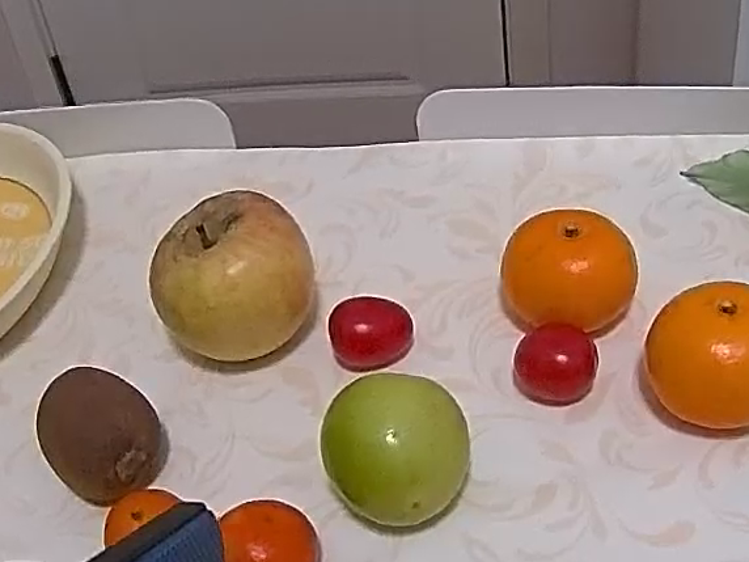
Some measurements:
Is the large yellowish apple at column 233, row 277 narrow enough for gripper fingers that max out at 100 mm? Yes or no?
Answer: Yes
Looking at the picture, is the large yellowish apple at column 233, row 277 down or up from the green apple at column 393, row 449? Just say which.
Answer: Up
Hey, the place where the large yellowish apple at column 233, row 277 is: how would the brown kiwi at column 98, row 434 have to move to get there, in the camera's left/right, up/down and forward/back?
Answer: Right: 51 mm, up: 62 mm, forward: 26 mm
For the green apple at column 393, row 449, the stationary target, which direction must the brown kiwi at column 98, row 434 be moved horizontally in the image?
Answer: Right
